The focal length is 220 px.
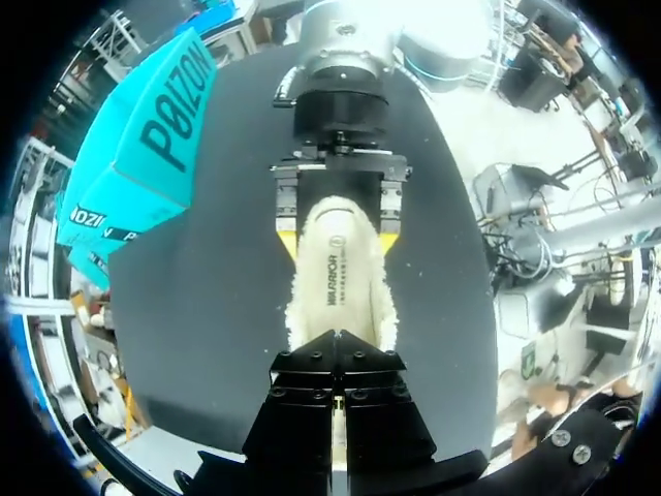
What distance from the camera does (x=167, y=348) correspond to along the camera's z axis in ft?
0.79

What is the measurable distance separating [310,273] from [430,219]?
0.514ft

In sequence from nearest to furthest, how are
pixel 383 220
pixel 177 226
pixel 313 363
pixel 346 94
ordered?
1. pixel 313 363
2. pixel 346 94
3. pixel 383 220
4. pixel 177 226

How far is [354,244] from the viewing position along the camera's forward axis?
21.6cm

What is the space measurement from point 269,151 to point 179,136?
155mm

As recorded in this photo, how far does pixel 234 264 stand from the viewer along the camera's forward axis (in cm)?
25.1

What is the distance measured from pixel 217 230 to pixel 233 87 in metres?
0.30

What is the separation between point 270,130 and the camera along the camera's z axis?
0.28 metres

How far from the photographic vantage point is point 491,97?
110.4cm

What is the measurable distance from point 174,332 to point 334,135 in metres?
0.33

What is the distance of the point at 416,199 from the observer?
0.25m

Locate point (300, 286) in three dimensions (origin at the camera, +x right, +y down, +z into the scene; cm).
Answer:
(-3.5, 3.0, 20.4)

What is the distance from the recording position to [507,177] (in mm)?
678

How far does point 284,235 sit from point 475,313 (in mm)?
247

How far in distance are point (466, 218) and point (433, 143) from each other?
118mm

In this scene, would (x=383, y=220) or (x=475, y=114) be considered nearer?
(x=383, y=220)

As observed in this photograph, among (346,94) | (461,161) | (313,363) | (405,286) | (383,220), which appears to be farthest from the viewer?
(461,161)

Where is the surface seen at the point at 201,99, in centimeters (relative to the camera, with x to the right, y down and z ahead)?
(-26.0, -29.8, 27.8)

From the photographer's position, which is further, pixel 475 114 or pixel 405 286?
pixel 475 114

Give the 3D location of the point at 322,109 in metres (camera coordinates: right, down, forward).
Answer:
(-0.010, -0.106, 0.133)

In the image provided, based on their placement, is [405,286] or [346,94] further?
[405,286]

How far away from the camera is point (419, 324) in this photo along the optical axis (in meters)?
0.23

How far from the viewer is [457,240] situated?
0.24 metres
